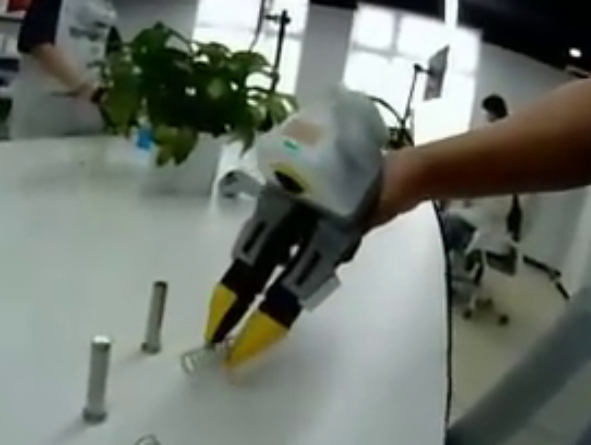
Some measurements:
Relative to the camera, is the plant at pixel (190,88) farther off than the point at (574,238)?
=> Nope.
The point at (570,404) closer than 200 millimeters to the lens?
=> Nope.
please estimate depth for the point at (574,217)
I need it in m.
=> 4.768 meters or so.
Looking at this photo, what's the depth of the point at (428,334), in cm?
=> 50.7 centimeters.
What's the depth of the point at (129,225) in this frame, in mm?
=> It's about 628 millimeters away.
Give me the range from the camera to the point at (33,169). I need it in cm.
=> Around 86.4 centimeters.
